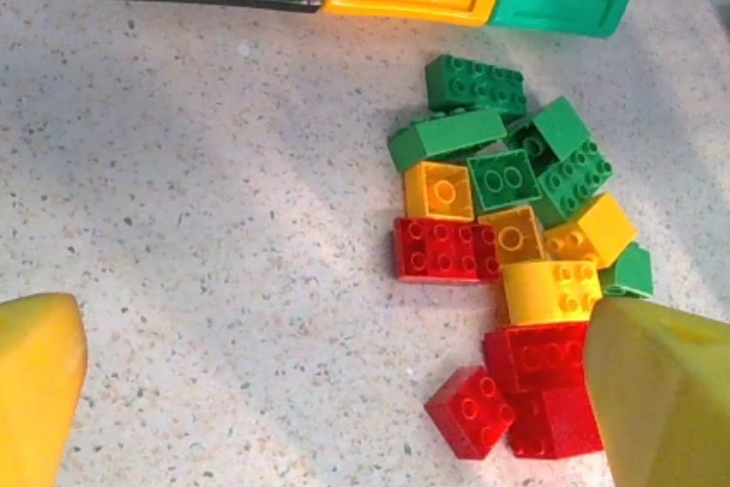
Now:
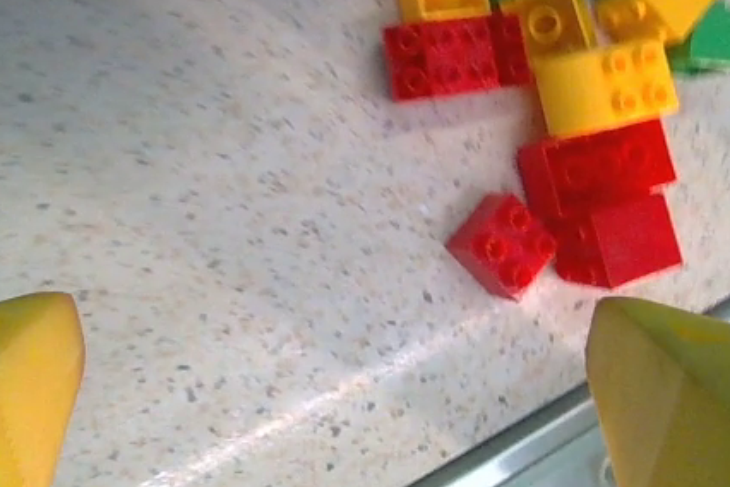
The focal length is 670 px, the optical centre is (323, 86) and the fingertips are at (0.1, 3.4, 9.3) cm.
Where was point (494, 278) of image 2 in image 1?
[464, 437]
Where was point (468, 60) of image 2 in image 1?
[456, 254]
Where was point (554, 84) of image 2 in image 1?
[517, 282]
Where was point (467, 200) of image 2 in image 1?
[443, 370]
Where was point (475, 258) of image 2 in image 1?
[451, 416]
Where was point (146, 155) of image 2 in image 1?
[208, 284]
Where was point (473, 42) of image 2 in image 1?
[460, 240]
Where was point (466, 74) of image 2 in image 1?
[454, 264]
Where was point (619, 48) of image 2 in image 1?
[565, 262]
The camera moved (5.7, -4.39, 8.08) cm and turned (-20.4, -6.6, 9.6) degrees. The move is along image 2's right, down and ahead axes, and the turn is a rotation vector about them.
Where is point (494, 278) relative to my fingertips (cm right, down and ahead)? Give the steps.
Same point in image 1: (464, 437)
Lens distortion: small
Corrected for the turn = (464, 437) rotated by (20.4, 6.6, -9.6) degrees = (562, 147)
Parallax in y = 147 - 278 = -131 px
Pixels from centre = 147 - 86 = 61 px
Depth = (focal length * move down - pixels from centre * move ahead) / parallax = (670 * (-4.39) - 61 * 8.08) / (-131) = (-2941.3 - 492.88) / (-131) = -3434.18 / (-131) = 26.2 cm
Right of the camera = (x - centre x) * depth / focal length = (494 - 323) * 26.2 / 670 = 6.7 cm
Down from the camera = (y - centre y) * depth / focal length = (278 - 86) * 26.2 / 670 = 7.5 cm
From the fingertips = (right, down, depth) - fingertips = (6.7, 7.5, 26.2) - (0.1, 3.4, 9.3) = (6.6, 4.1, 16.9) cm
Between the fingers? no
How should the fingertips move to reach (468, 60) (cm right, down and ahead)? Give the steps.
Same point in image 1: (456, 254)
Lens distortion: small
Corrected for the turn = (456, 254) rotated by (20.4, 6.6, -9.6) degrees = (542, -17)
Parallax in y = -17 - 60 = -77 px
Pixels from centre = -17 - 86 = -103 px
Depth = (focal length * move down - pixels from centre * move ahead) / parallax = (670 * (-4.39) - (-103) * 8.08) / (-77) = (-2941.3 - (-832.24)) / (-77) = -2109.06 / (-77) = 27.4 cm
Right of the camera = (x - centre x) * depth / focal length = (468 - 323) * 27.4 / 670 = 5.9 cm
Down from the camera = (y - centre y) * depth / focal length = (60 - 86) * 27.4 / 670 = -1.1 cm
From the fingertips = (right, down, depth) - fingertips = (5.9, -1.1, 27.4) - (0.1, 3.4, 9.3) = (5.8, -4.5, 18.1) cm
Between the fingers? no
